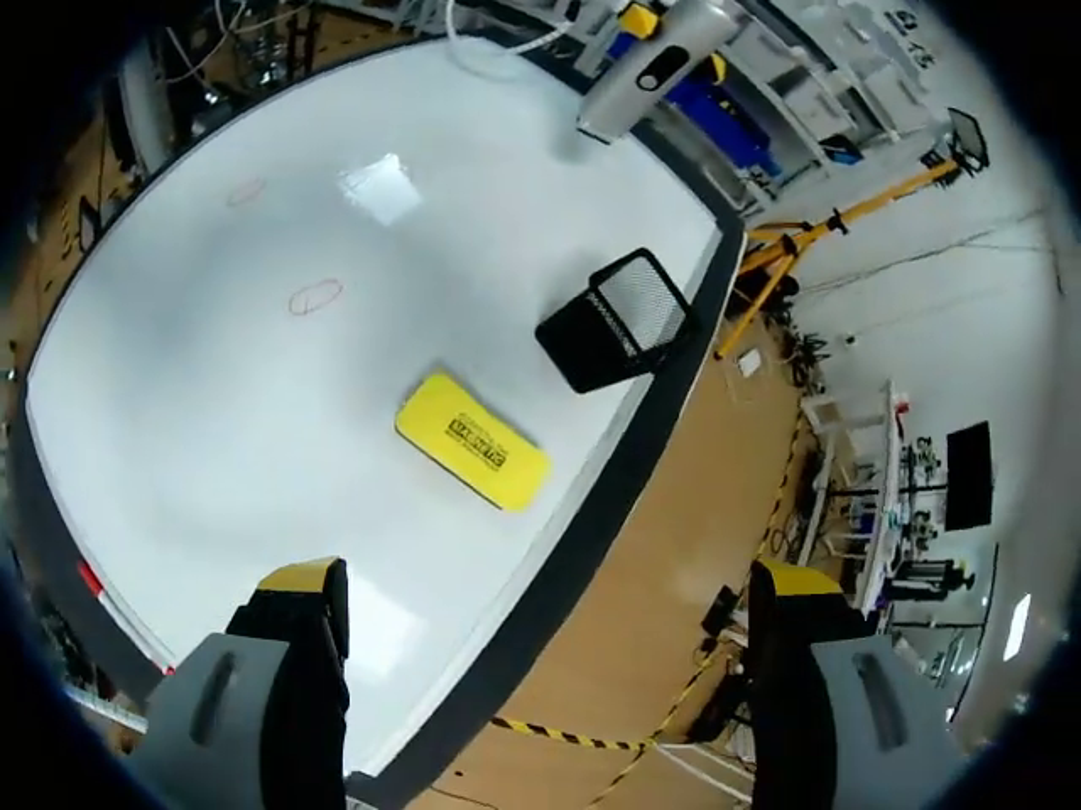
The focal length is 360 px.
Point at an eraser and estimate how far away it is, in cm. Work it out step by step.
Pixel: (473, 441)
Opposite edges: (410, 393), (536, 494)
Apparent size = sqrt((536 - 410)**2 + (494 - 393)**2) = 161 px
Real size ~ 11.3 cm
Distance from the camera = focal length * real size / apparent size = 360 * 11.3 / 161 = 25.3 cm
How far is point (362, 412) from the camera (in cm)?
23.0
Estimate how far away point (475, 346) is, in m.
0.276
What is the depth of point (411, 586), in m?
0.225
